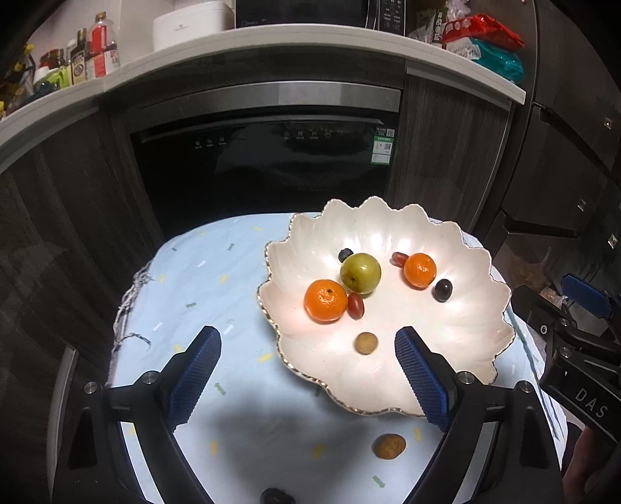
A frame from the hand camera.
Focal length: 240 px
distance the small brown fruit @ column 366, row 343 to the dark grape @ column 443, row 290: 12 cm.
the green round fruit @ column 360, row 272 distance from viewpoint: 25 cm.
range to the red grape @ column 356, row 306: 25 cm.
